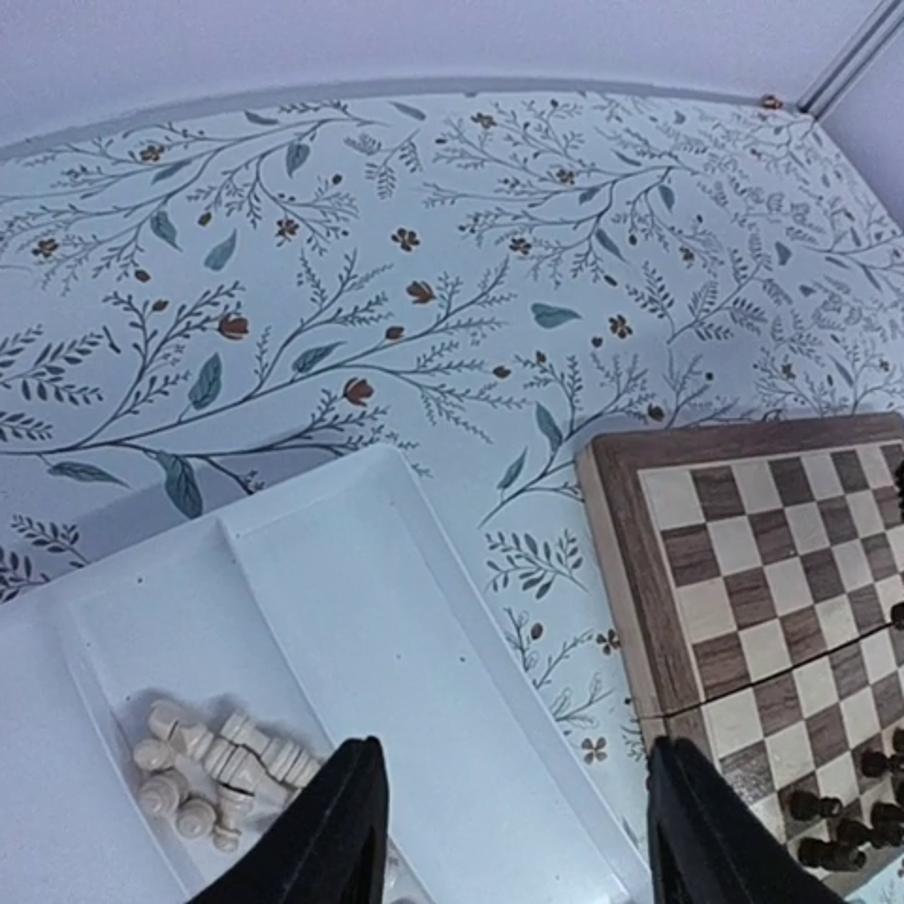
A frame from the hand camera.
The gripper's remaining advance to be level with the board seen at (758, 550) is 212 mm.
In the tool frame, the up-or-down offset from the tool line to the dark pawn seen at (820, 855) is 206 mm down.
Aligning the TCP with the dark pawn seen at (820, 855) requires a shift to the right.
The side of the gripper that the white tray seen at (319, 603) is on is the left.
